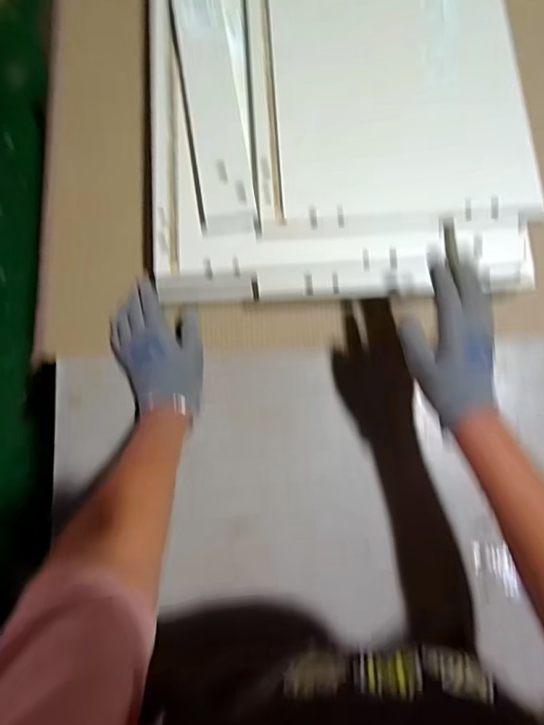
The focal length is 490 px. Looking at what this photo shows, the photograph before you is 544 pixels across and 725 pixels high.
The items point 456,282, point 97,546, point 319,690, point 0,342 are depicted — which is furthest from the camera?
point 0,342

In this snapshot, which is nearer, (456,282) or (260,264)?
(456,282)

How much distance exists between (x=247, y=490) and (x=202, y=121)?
0.440m

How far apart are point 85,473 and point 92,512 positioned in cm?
19.3

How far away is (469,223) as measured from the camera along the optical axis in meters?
0.548

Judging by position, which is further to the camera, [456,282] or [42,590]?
[456,282]

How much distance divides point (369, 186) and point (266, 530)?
42.1 centimetres

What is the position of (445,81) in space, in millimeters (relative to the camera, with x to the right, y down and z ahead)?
(210, -339, 548)

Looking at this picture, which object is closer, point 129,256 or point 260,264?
point 260,264

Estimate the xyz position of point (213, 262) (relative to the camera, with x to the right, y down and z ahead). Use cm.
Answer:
(-6.4, -11.5, 55.1)

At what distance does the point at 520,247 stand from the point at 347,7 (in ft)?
1.208

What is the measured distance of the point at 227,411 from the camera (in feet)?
1.961

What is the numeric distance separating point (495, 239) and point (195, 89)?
40.2 centimetres

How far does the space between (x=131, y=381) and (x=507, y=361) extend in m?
0.461

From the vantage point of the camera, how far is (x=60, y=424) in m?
0.604

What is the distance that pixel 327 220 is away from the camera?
0.549m

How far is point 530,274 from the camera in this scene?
562 millimetres

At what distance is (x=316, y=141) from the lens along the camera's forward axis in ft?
1.839

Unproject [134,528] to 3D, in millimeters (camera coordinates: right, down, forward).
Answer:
(-103, 123, 396)

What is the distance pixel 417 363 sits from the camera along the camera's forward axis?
0.470 m

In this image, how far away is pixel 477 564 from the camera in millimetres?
582

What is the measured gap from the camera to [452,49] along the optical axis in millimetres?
554

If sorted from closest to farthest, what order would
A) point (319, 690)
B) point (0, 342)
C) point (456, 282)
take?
point (319, 690) < point (456, 282) < point (0, 342)
